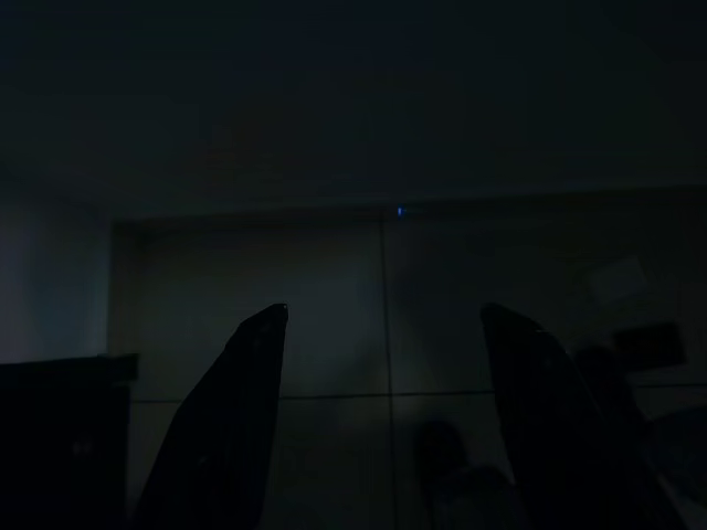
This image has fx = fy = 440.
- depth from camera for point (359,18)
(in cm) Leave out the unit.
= 27
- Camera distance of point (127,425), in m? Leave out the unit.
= 0.66
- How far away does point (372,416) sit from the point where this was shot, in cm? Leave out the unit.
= 65
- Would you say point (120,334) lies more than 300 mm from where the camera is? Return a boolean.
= true
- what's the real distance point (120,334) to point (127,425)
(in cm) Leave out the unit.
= 14
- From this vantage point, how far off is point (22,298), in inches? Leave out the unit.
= 20
